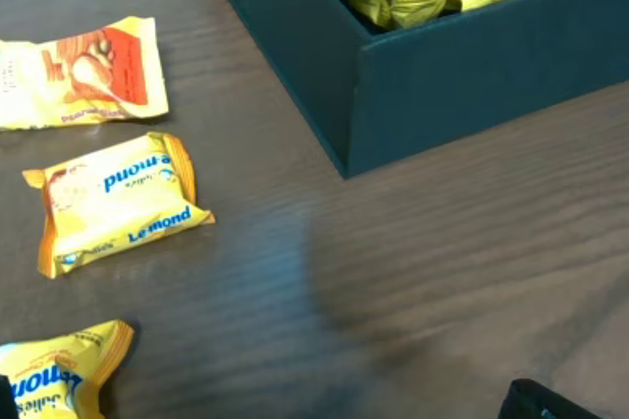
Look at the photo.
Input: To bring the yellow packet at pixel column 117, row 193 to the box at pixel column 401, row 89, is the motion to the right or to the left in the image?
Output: right
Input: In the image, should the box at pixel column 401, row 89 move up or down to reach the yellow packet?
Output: down
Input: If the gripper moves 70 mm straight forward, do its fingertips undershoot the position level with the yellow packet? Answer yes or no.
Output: yes
